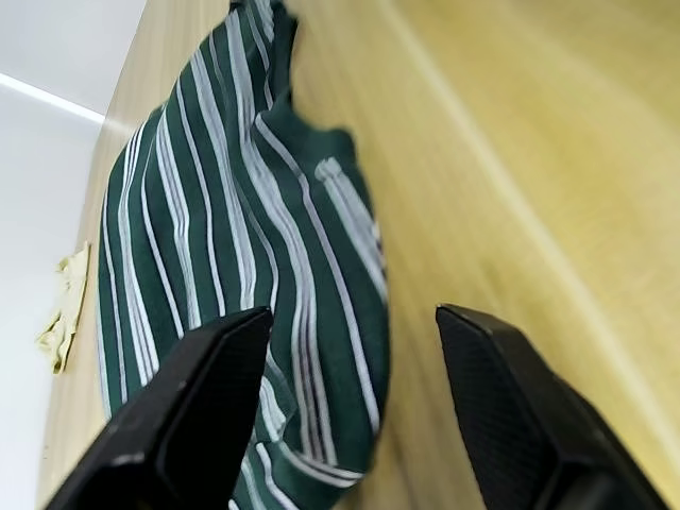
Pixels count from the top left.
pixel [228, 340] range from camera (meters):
0.07
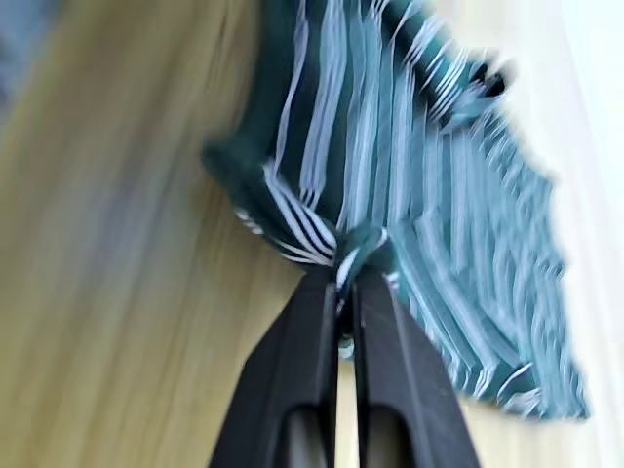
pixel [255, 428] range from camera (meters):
0.05
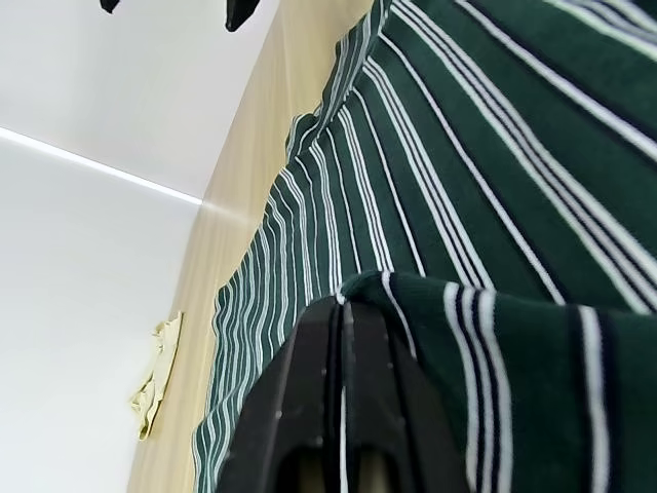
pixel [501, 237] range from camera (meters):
0.10
